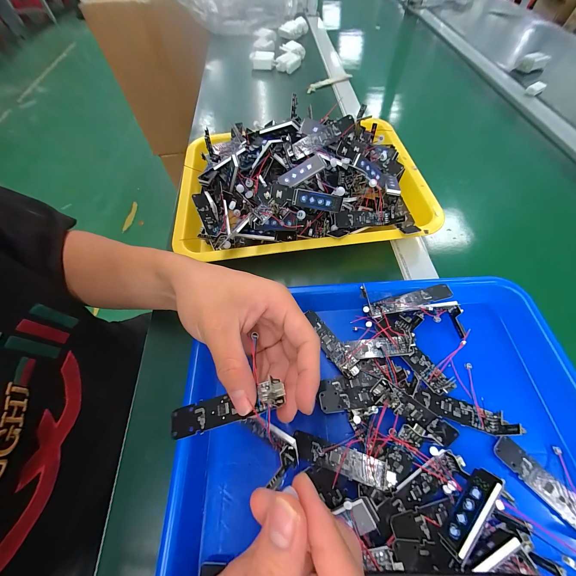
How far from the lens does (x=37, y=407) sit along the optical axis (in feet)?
0.774

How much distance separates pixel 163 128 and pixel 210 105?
23.2cm

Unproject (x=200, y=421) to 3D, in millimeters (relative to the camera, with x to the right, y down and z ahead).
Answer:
(-58, 88, 164)

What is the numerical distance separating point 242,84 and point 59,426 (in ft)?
2.977

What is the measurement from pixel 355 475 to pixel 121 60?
1264 mm

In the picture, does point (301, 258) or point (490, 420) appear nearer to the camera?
point (490, 420)

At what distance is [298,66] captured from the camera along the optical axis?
2.057 feet

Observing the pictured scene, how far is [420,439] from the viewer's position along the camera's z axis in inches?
7.86

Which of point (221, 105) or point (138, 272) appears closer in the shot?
point (138, 272)

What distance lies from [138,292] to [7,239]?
0.367 ft

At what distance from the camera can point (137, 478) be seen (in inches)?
8.42

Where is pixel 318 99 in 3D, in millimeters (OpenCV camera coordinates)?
(71, -442, 587)

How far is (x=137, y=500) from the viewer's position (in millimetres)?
208

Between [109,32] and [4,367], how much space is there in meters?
1.087

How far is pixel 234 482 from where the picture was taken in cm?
20.5

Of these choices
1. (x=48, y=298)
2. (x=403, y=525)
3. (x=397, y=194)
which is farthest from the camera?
(x=397, y=194)

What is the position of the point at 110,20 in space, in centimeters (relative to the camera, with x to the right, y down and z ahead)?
(-53.8, -80.9, 75.7)

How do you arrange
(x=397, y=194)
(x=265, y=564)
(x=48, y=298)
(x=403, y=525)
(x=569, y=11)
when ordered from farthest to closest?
(x=569, y=11) > (x=397, y=194) > (x=48, y=298) > (x=403, y=525) > (x=265, y=564)

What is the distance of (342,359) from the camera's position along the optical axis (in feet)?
0.775

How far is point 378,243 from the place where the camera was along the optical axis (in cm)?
32.1

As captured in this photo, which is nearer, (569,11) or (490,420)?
(490,420)

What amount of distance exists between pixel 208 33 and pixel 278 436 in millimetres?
1058

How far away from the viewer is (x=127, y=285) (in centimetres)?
23.4
